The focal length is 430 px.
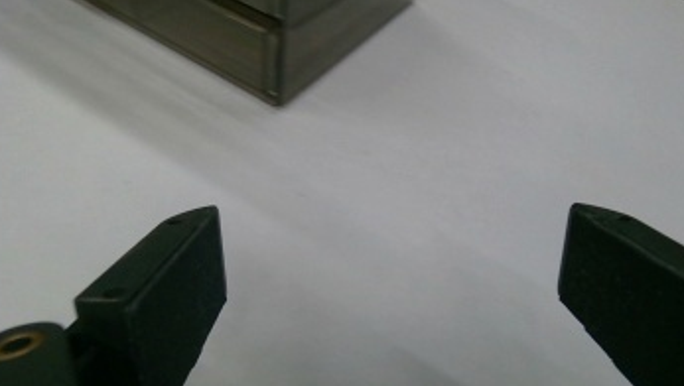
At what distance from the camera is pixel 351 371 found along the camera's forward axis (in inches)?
4.71

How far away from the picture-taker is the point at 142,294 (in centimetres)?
6.3

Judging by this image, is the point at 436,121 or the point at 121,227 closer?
the point at 121,227

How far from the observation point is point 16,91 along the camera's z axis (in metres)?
0.165

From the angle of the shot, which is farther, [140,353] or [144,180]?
[144,180]

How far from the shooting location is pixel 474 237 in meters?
0.155

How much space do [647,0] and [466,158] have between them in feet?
0.856

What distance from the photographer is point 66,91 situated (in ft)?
0.556

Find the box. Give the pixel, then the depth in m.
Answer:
(276, 28), 0.153 m

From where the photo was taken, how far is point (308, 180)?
0.160 metres

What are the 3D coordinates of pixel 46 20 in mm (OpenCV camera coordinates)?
(-131, -77, 194)

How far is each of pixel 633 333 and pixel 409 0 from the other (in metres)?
0.225

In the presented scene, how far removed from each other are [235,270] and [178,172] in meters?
0.045

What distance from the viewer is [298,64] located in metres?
0.174

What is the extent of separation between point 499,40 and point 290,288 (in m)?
0.196

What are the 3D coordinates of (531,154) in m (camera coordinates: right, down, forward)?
(0.084, -0.017, 0.188)

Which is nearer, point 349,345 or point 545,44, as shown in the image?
point 349,345

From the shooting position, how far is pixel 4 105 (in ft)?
0.526
